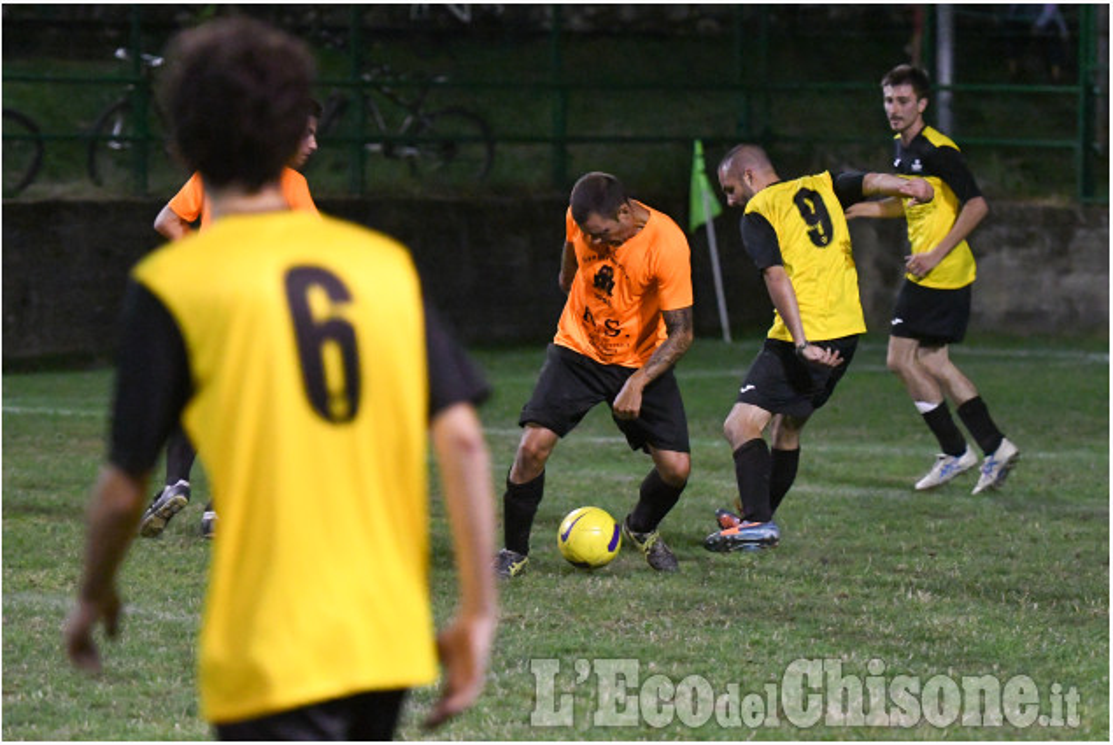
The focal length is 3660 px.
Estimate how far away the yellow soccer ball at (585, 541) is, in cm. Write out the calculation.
Edges: (557, 537), (622, 537)
Physical span ≈ 26.0 cm
Span in the image = 622 − 557 = 65 px
Distance from the camera = focal length × physical span / span in the image = 3660 × 26.0 / 65 = 1464.0 cm
